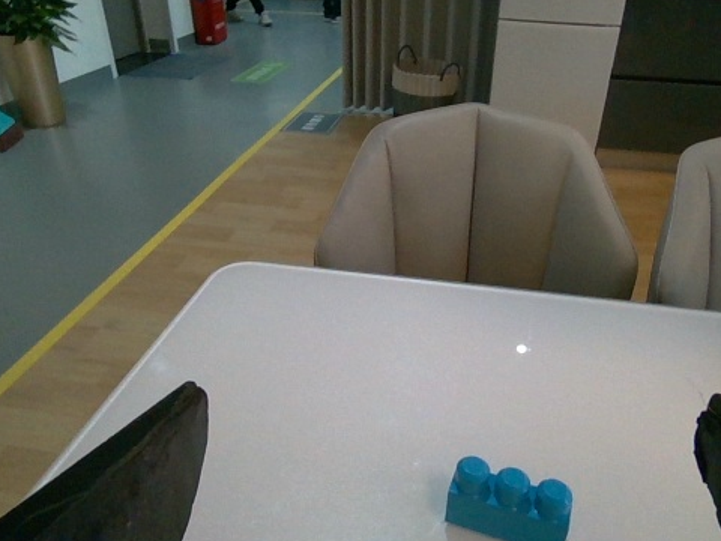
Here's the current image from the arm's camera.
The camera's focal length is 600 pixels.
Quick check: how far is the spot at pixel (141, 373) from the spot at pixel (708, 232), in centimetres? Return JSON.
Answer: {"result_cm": 73.2}
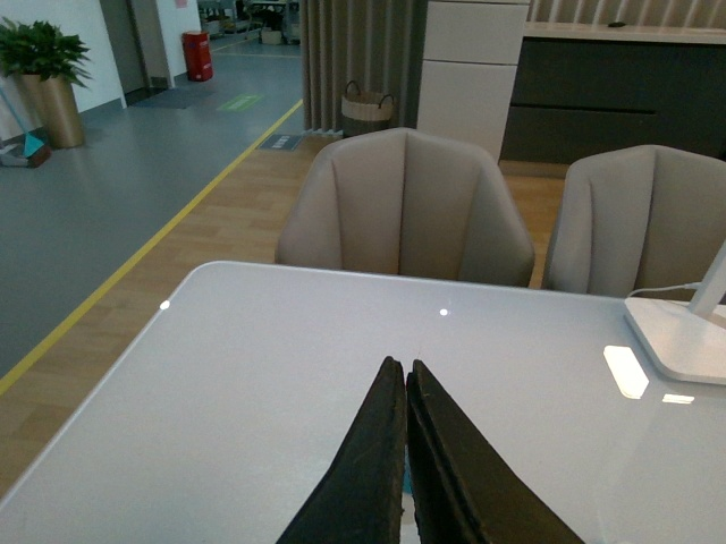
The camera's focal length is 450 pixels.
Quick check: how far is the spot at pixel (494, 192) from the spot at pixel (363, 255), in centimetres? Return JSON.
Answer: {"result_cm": 25.9}
